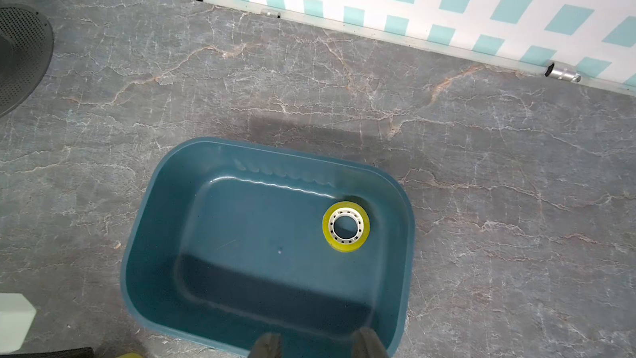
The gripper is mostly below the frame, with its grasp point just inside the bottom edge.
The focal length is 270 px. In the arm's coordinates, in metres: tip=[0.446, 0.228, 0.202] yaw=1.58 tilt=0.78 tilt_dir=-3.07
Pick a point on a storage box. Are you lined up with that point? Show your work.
Storage box: pixel (146, 217)
Going straight down, the gripper lands at: (329, 317)
Error right in the picture ≈ -0.172 m
Error up in the picture ≈ 0.084 m
Picture right, in the arm's axes = (cos(yaw), sin(yaw)) = (cos(1.58), sin(1.58)) = (-0.009, 1.000)
Picture up, in the arm's axes = (-sin(yaw), cos(yaw)) = (-1.000, -0.009)
Move = error right · picture right + error up · picture up = -0.172 · (-0.009, 1.000) + 0.084 · (-1.000, -0.009) = (-0.082, -0.173) m
New position = tip + move = (0.446, 0.228) + (-0.082, -0.173) = (0.364, 0.055) m
Length of the move = √((-0.082)² + (-0.173)²) = 0.191 m
Lined up (within 0.02 m)? 0.191 ≥ 0.02, so no
